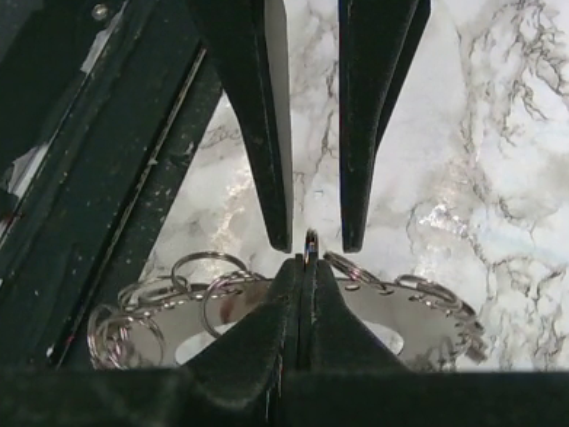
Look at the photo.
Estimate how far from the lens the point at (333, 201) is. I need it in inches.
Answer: Approximately 14.4 in
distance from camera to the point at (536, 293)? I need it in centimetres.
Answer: Approximately 33.9 cm
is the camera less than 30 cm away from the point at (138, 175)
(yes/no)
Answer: No
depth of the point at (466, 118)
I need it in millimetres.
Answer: Approximately 381 mm
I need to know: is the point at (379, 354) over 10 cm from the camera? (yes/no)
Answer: No
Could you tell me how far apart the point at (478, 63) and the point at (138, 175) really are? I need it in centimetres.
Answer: Approximately 24.7 cm
